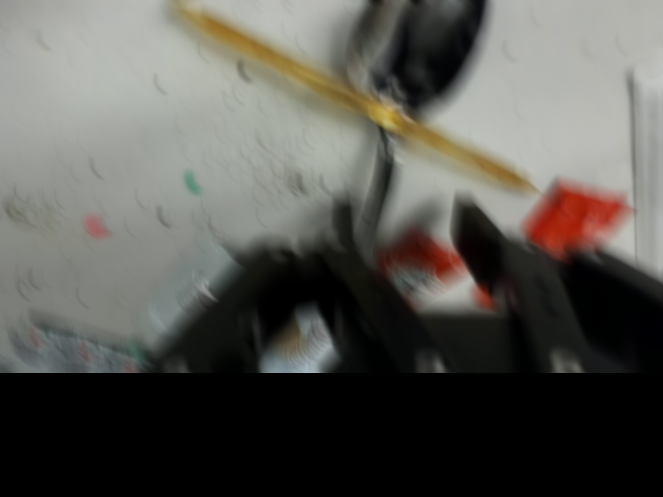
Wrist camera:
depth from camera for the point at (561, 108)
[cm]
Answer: roughly 16 centimeters
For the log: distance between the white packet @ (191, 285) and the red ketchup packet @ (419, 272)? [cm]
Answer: roughly 11 centimeters
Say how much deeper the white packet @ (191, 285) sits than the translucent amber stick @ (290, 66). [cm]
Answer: roughly 5 centimeters
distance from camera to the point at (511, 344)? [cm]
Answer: roughly 8 centimeters
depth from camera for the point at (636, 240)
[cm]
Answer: roughly 21 centimeters
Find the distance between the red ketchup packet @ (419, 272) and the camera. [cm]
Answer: roughly 19 centimeters
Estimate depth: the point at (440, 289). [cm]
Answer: roughly 22 centimeters
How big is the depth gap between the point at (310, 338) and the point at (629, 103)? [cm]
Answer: roughly 6 centimeters
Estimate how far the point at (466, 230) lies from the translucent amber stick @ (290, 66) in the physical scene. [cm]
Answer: roughly 9 centimeters
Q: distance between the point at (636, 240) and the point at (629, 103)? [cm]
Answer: roughly 9 centimeters
